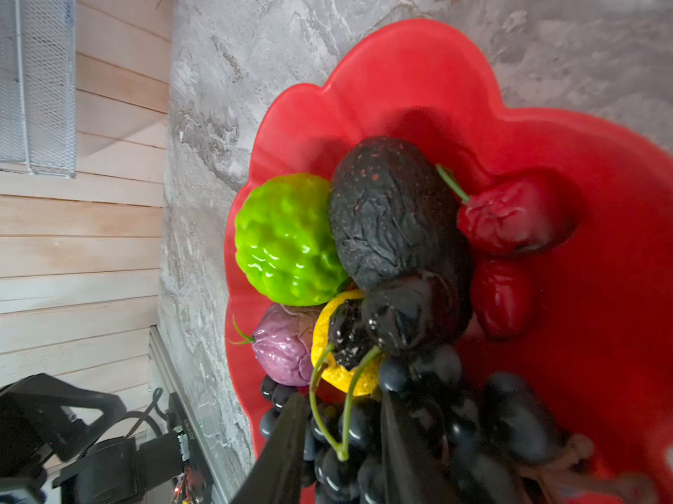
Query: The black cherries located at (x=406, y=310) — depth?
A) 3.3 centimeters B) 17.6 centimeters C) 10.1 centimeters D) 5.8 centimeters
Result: C) 10.1 centimeters
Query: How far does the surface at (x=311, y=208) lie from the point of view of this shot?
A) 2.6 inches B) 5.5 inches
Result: B) 5.5 inches
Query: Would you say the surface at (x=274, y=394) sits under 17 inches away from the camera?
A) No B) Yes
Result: B) Yes
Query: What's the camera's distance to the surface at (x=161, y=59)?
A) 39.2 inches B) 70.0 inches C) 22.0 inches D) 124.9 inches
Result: C) 22.0 inches
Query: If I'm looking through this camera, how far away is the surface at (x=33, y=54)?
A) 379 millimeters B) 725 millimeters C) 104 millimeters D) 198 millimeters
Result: A) 379 millimeters
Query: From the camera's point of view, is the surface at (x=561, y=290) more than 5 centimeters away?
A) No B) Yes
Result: B) Yes
